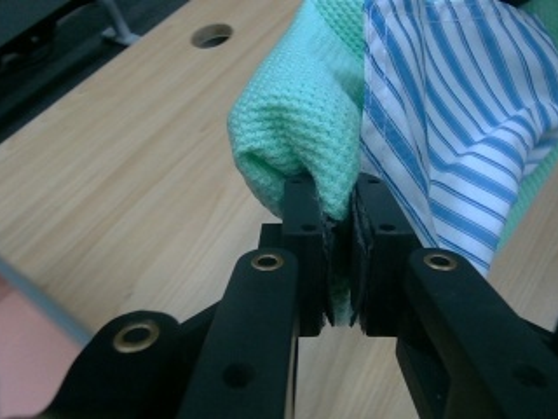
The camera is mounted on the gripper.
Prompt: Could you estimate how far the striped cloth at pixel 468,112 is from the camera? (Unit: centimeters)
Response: about 12.8 centimeters

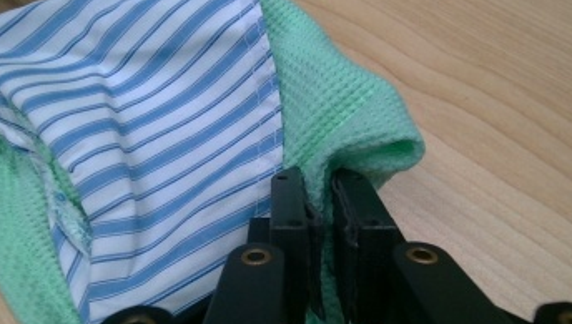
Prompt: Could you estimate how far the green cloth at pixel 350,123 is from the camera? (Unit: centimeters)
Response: about 9.5 centimeters

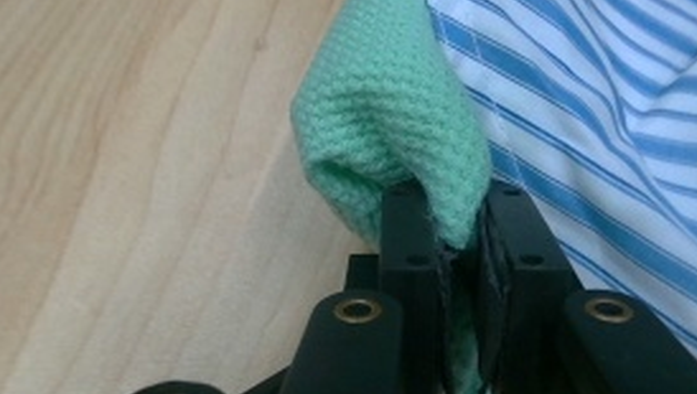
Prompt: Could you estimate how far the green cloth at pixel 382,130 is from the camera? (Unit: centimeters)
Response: about 10.4 centimeters

